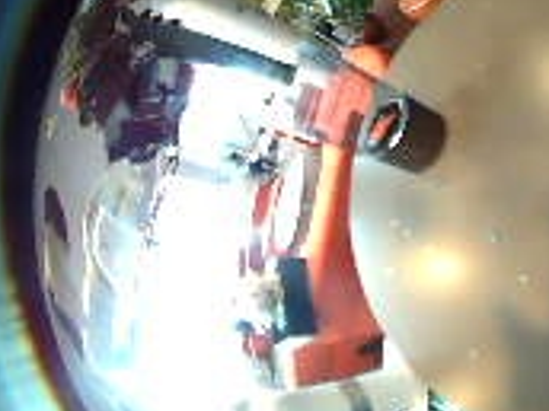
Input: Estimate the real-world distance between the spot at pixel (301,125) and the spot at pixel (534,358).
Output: 0.398 meters
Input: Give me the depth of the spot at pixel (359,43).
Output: 2.643 meters
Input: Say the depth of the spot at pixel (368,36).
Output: 2.394 meters
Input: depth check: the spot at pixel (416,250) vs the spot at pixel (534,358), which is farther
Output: the spot at pixel (416,250)
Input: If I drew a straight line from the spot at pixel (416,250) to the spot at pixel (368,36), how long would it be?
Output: 2.938 meters
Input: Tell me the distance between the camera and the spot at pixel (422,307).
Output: 0.304 meters
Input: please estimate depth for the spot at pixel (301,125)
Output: 0.327 meters
